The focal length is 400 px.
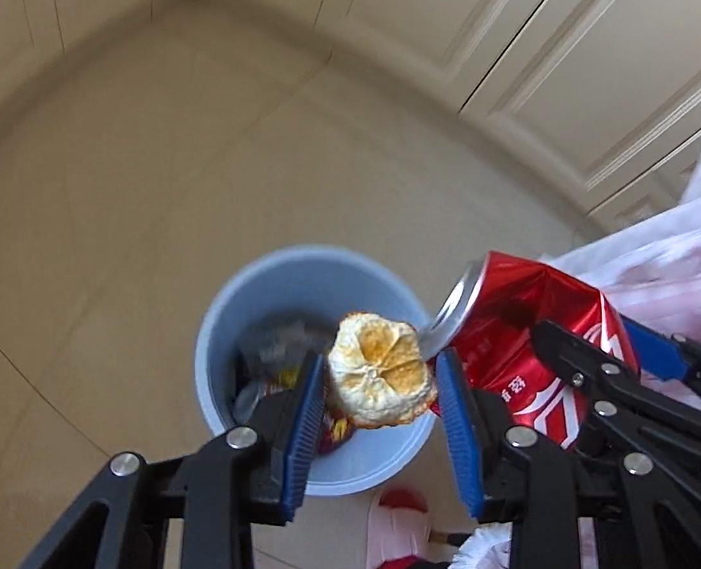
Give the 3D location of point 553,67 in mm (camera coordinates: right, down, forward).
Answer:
(389, -418, 611)

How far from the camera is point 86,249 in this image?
0.572 meters

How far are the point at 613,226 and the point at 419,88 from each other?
58.7 centimetres

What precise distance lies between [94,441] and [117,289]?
24.8cm

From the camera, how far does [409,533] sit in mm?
511

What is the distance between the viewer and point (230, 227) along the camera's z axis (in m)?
0.666

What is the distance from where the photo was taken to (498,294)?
0.485 feet

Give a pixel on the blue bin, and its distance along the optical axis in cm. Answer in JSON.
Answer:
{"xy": [221, 347], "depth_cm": 38.0}

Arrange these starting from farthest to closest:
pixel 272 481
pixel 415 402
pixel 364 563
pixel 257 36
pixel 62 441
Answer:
pixel 257 36 → pixel 364 563 → pixel 62 441 → pixel 415 402 → pixel 272 481

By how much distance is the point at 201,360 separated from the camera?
0.341m

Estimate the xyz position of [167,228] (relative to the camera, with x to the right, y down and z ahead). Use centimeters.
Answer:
(-31.8, -9.2, 63.1)

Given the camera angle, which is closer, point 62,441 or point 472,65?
point 62,441

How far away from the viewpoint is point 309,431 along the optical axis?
0.093 meters

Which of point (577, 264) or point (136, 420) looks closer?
point (577, 264)

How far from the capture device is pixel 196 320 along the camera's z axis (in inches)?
23.48

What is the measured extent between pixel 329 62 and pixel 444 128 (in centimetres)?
33.2

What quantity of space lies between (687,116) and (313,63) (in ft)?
2.824

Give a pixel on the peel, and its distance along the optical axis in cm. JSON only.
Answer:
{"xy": [379, 373], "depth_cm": 11.9}

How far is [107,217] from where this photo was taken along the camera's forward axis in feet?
1.971
